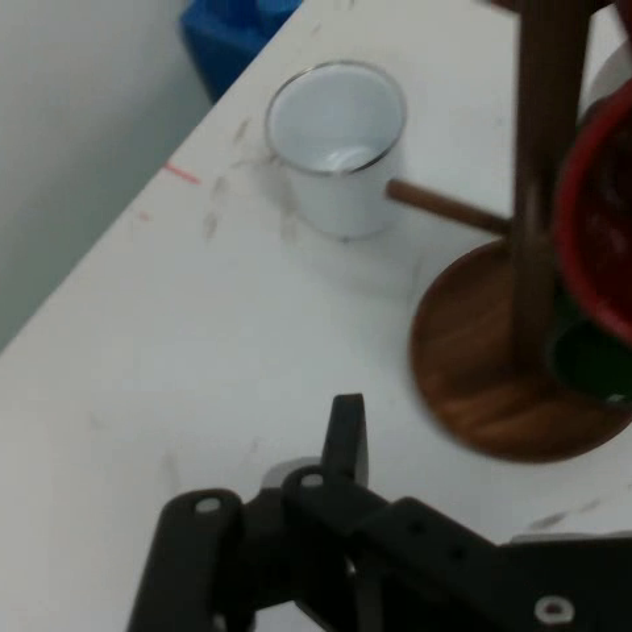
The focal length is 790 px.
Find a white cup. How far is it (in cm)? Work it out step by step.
Pixel: (335, 144)
Edges: (323, 233), (341, 62)
Span in pixels = √((341 - 323)² + (233 - 62)²) = 172 px
Physical span ≈ 10.3 cm
Distance = focal length × physical span / span in pixels = 790 × 10.3 / 172 = 47.3 cm
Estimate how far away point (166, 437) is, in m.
0.475
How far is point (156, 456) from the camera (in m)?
0.471
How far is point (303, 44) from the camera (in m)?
0.601
